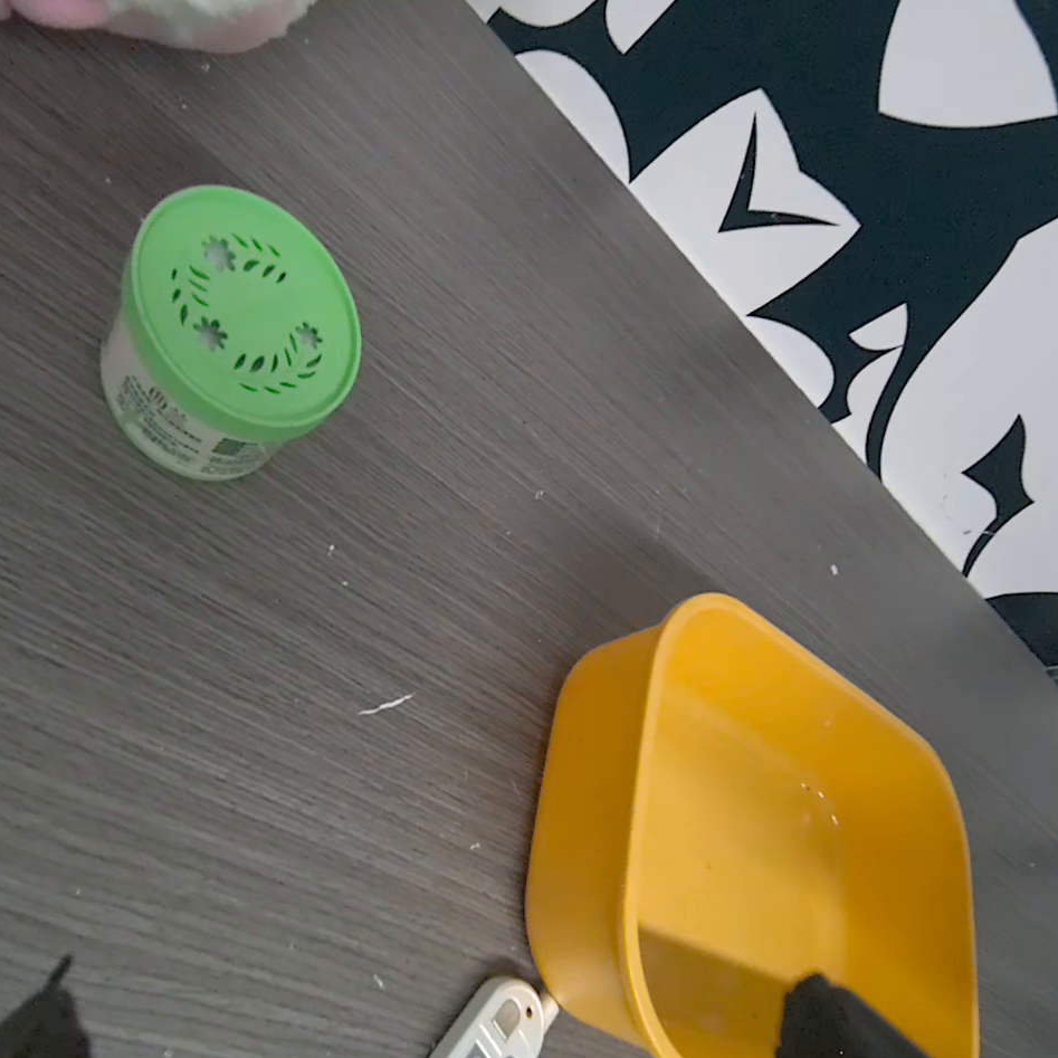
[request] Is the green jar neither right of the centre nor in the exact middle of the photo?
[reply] yes
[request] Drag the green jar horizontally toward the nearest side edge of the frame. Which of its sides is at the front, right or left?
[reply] left
